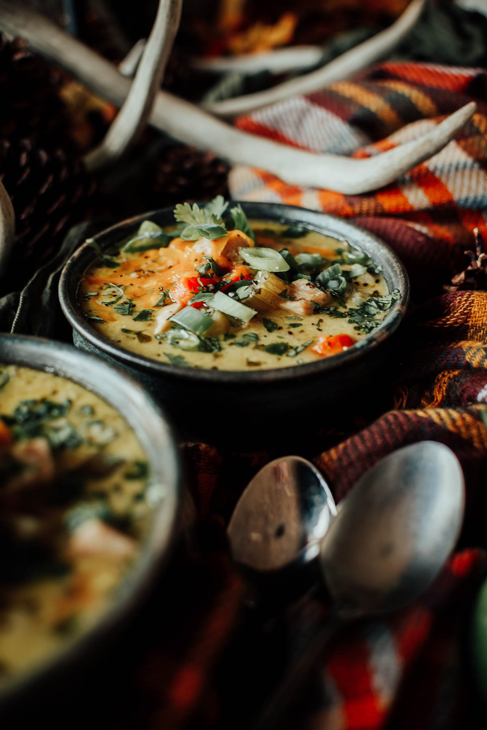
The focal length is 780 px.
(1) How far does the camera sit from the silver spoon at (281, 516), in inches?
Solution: 10 inches
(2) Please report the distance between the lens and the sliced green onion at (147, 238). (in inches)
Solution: 14 inches
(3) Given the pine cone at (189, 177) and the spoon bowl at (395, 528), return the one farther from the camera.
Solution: the pine cone
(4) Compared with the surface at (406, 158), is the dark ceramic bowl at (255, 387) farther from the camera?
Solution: no
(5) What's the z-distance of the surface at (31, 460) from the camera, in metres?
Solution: 0.23 metres
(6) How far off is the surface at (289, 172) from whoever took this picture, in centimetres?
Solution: 41 centimetres
